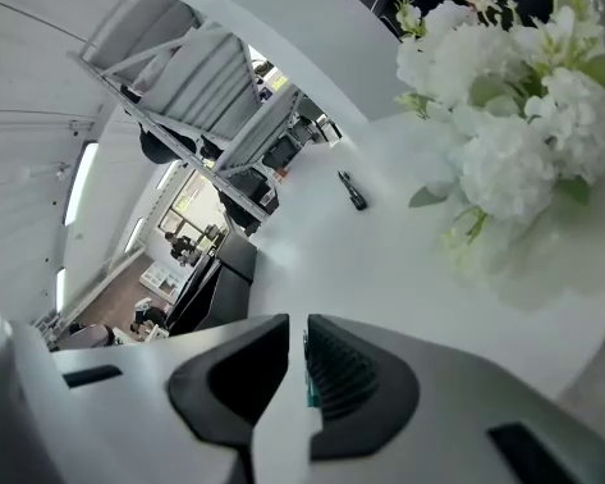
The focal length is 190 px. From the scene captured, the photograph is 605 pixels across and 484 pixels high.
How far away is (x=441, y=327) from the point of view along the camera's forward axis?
0.296ft

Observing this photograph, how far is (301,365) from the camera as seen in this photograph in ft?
0.501

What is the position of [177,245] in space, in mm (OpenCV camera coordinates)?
(-2555, 111, 3504)

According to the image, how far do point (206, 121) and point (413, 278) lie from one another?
5.023ft

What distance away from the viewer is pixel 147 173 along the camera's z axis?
10.607 ft

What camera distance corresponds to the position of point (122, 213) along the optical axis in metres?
3.289

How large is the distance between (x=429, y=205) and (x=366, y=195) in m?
0.096

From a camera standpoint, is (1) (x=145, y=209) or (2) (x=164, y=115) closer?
(2) (x=164, y=115)

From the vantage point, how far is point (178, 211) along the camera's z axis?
420.2cm

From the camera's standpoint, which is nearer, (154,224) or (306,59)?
(306,59)

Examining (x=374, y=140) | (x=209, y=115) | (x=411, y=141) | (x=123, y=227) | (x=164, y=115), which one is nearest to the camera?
(x=411, y=141)

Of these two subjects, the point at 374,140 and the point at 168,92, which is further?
the point at 168,92

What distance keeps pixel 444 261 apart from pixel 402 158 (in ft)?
0.528

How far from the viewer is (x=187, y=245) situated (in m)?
3.583

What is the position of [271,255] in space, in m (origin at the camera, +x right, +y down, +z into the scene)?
(-0.059, 0.026, 0.366)

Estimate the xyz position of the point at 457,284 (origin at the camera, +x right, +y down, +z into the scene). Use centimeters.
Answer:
(9.1, 2.7, 9.5)

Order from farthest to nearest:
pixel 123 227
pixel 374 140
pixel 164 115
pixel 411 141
pixel 123 227 > pixel 164 115 > pixel 374 140 > pixel 411 141

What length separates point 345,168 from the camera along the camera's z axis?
358 mm

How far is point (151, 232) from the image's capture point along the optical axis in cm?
422.8

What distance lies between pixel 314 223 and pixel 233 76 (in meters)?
1.243

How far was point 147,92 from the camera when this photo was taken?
1.539 feet

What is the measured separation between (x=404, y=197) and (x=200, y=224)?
503.7 centimetres

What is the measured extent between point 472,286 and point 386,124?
1.213 feet
